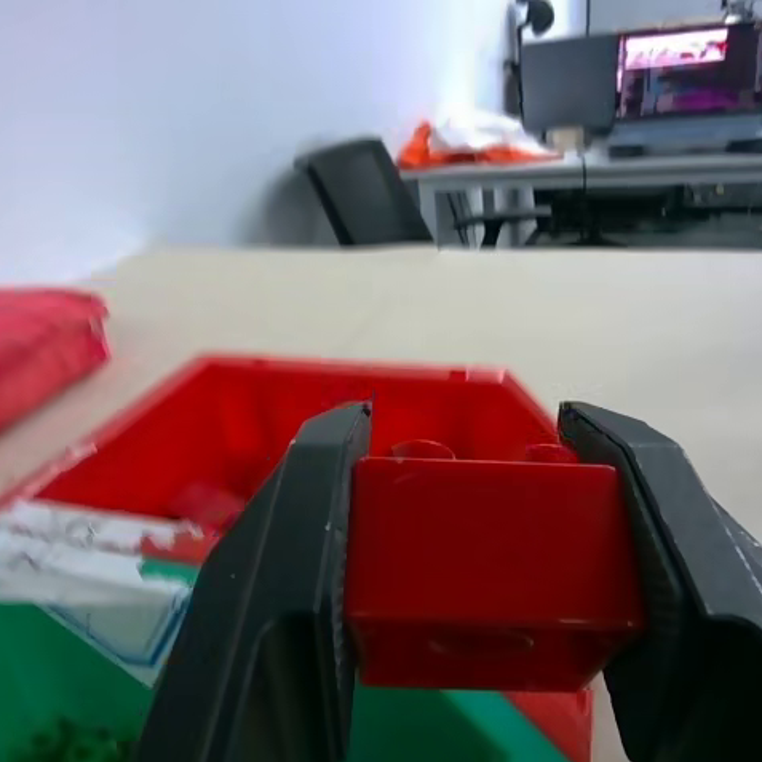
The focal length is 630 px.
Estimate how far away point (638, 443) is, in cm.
7.8
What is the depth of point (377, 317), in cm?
56.0
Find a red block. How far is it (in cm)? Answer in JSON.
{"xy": [486, 564], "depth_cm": 6.9}
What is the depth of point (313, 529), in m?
0.065
